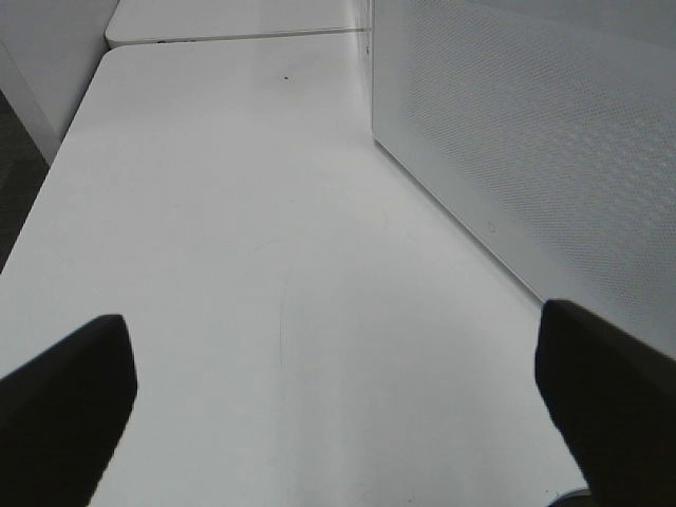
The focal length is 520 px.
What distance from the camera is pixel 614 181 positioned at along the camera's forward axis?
0.979ft

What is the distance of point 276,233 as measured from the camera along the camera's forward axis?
1.564 ft

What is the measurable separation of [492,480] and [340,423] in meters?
0.102

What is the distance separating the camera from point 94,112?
2.039 feet

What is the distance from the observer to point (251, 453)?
34.9 cm

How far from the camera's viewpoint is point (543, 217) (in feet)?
1.194

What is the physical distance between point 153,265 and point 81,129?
24.1 centimetres

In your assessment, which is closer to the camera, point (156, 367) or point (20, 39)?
point (156, 367)

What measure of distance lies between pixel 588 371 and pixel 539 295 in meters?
0.325

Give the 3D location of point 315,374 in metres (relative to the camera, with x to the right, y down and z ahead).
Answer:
(-0.015, 0.106, 0.383)

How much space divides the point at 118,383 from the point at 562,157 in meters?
0.293

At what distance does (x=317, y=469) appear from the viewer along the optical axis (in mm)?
340

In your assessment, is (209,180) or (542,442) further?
(209,180)

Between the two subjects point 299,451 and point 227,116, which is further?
point 227,116

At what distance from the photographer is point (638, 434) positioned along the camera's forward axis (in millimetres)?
87

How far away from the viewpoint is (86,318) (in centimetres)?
42.8

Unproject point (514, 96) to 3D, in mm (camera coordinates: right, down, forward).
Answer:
(116, -87, 340)

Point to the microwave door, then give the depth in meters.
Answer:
(528, 137), 0.345 meters
